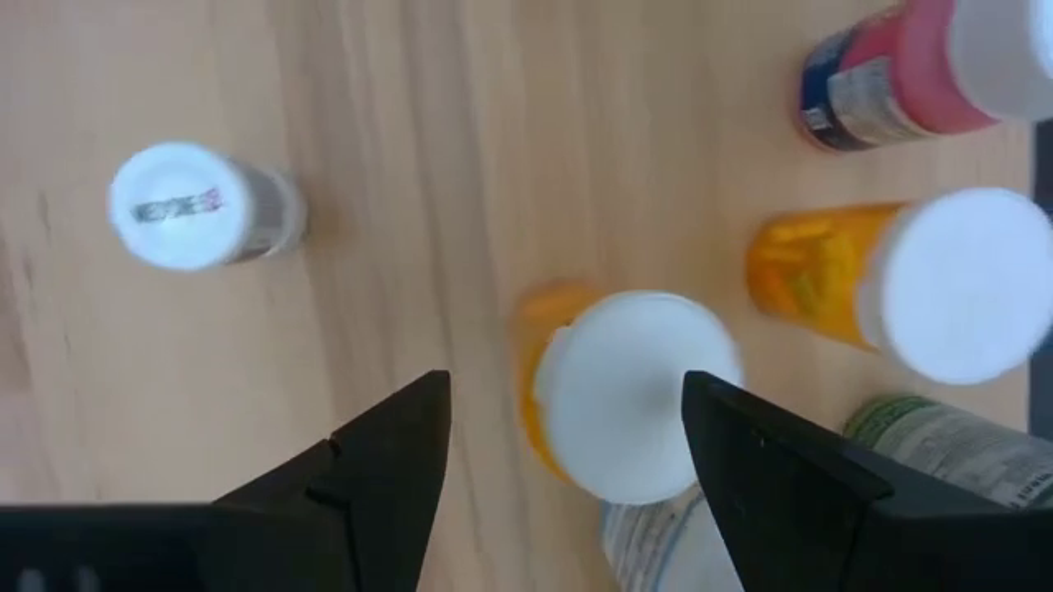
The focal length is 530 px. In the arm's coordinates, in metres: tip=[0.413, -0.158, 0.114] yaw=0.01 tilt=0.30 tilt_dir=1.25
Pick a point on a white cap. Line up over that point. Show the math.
White cap: pixel (619, 359)
Where the gripper would land: (574, 388)
Error right in the image ≈ 0.009 m
Error up in the image ≈ 0.006 m
Image right, in the arm's axes = (cos(yaw), sin(yaw)) = (cos(0.01), sin(0.01)) = (1.000, 0.010)
Image up, in the arm's axes = (-sin(yaw), cos(yaw)) = (-0.010, 1.000)
Move = error right × image right + error up × image up = 0.009 × (1.000, 0.010) + 0.006 × (-0.010, 1.000) = (0.009, 0.006) m
Goal = tip + move = (0.413, -0.158) + (0.009, 0.006) = (0.422, -0.152) m
Distance to move = √(0.009² + 0.006²) = 0.011 m
Lined up to begin with (within 0.02 m)? 0.011 < 0.02, so yes
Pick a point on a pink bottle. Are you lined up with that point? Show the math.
Pink bottle: pixel (938, 71)
Where the gripper would land: (574, 388)
Error right in the image ≈ 0.087 m
Error up in the image ≈ 0.070 m
Image right, in the arm's axes = (cos(yaw), sin(yaw)) = (cos(0.01), sin(0.01)) = (1.000, 0.010)
Image up, in the arm's axes = (-sin(yaw), cos(yaw)) = (-0.010, 1.000)
Move = error right × image right + error up × image up = 0.087 × (1.000, 0.010) + 0.070 × (-0.010, 1.000) = (0.086, 0.071) m
Goal = tip + move = (0.413, -0.158) + (0.086, 0.071) = (0.499, -0.087) m
Distance to move = √(0.086² + 0.071²) = 0.112 m
Lined up (within 0.02 m)? 0.112 ≥ 0.02, so no
